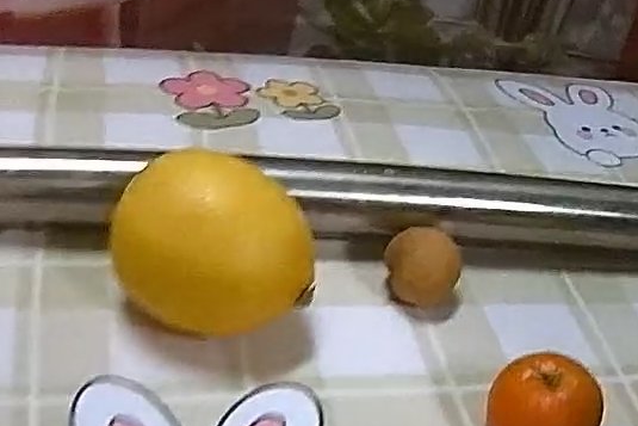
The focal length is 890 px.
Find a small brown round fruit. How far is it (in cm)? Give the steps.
Pixel: (422, 267)
Opposite edges: (423, 226), (423, 313)
Apparent span = 313 - 226 = 87 px
True span ≈ 2.9 cm
Distance = focal length · true span / apparent span = 890 · 2.9 / 87 = 29.7 cm
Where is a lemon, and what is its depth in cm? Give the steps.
Pixel: (211, 244)
Opposite edges: (114, 269), (304, 217)
Apparent span = √((304 - 114)² + (269 - 217)²) = 197 px
True span ≈ 5.8 cm
Distance = focal length · true span / apparent span = 890 · 5.8 / 197 = 26.2 cm
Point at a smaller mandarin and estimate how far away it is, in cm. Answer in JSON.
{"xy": [545, 408], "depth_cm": 25.4}
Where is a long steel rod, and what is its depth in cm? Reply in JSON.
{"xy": [569, 202], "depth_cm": 33.5}
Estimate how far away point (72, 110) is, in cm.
34.8
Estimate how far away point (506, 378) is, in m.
0.26
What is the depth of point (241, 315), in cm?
25.3
